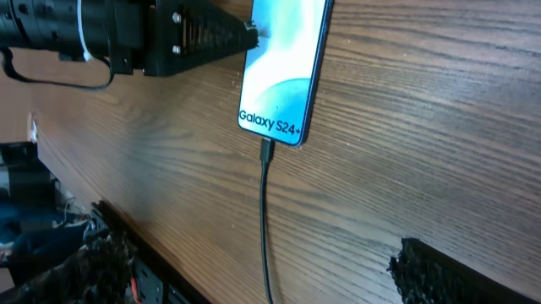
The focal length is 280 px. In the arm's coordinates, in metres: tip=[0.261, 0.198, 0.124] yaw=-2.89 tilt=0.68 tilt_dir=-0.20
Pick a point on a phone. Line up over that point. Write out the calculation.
Phone: at (282, 66)
Spot straight below the gripper: (376, 176)
Offset right in the image ≈ -0.079 m
Offset up in the image ≈ 0.085 m
Image right, in the arm's axes = (cos(yaw), sin(yaw)) = (cos(-2.89), sin(-2.89)) = (-0.969, -0.249)
Image up, in the arm's axes = (-sin(yaw), cos(yaw)) = (0.249, -0.969)
Move = offset right × image right + offset up × image up = -0.079 × (-0.969, -0.249) + 0.085 × (0.249, -0.969) = (0.098, -0.063) m
Target = tip + move = (0.261, 0.198) + (0.098, -0.063) = (0.359, 0.135) m
Distance to move = √(0.098² + (-0.063)²) = 0.117 m
Lined up to begin with (within 0.02 m)? 0.117 ≥ 0.02, so no
